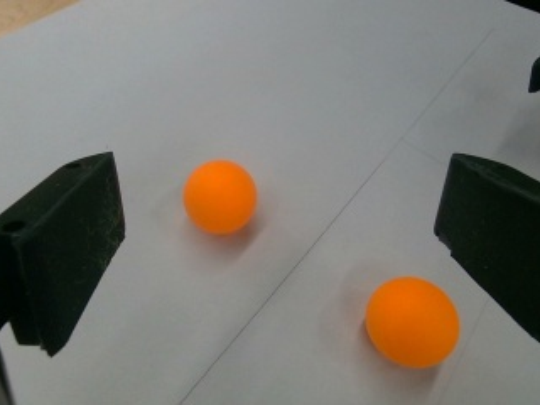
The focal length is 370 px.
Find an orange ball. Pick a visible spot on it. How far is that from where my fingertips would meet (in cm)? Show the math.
Where the fingertips would meet: at (272, 186), depth ~ 10.8 cm
Orange ball: at (412, 314), depth ~ 15.5 cm
Forward = object depth - fingertip depth = 15.5 - 10.8 = 4.7 cm
Right of the fingertips ~ 6.2 cm
Down from the fingertips ~ 5.2 cm
Distance = sqrt(forward**2 + right**2 + down**2) = sqrt(4.7**2 + 6.2**2 + 5.2**2) = 9.4 cm
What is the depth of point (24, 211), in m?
0.068
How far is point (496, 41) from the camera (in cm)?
33.7
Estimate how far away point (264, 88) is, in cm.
28.0
